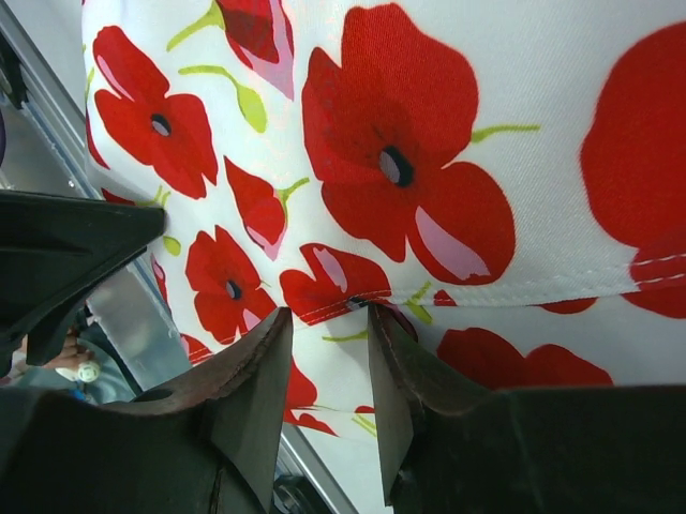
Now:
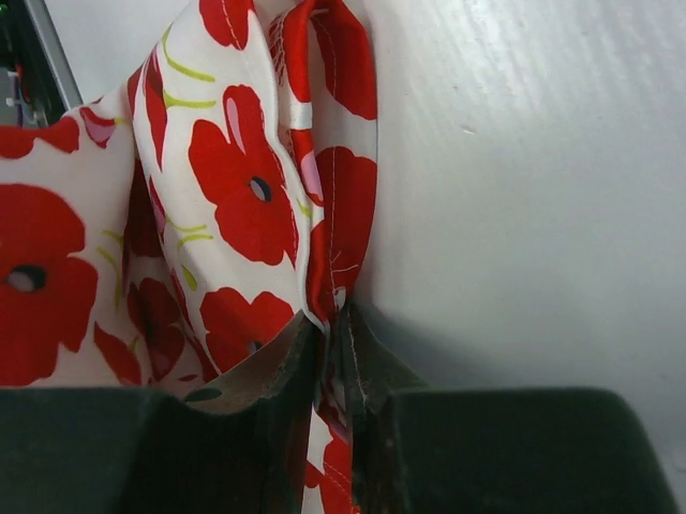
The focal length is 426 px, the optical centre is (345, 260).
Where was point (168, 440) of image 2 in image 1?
on the gripper
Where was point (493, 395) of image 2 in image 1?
on the gripper
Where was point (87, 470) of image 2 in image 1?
on the gripper
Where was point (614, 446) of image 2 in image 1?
on the gripper
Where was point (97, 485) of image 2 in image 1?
on the gripper
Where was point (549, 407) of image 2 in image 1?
on the gripper
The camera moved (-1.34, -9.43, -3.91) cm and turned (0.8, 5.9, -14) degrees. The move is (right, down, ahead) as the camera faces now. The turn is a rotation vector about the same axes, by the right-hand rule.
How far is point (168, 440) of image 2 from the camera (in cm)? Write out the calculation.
Match in image 1: it moves with the camera, so can't triangulate
Depth by eye ≈ 3.7 cm
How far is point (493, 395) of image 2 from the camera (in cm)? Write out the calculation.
Match in image 1: it moves with the camera, so can't triangulate
Depth by eye ≈ 3.3 cm
